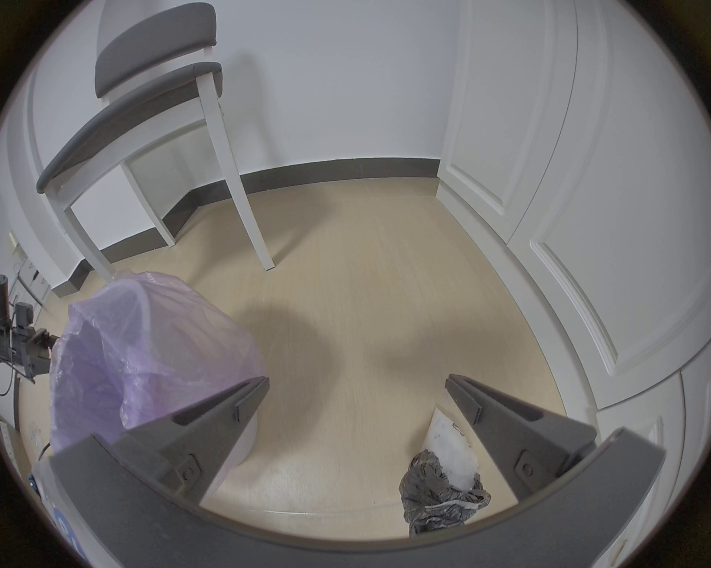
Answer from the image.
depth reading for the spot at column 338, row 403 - 274 millimeters.
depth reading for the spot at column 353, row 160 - 722 millimeters.
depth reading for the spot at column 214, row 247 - 522 millimeters.
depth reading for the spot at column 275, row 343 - 337 millimeters.
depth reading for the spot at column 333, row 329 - 356 millimeters.
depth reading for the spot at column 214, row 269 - 461 millimeters.
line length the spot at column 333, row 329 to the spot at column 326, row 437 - 186 millimeters.
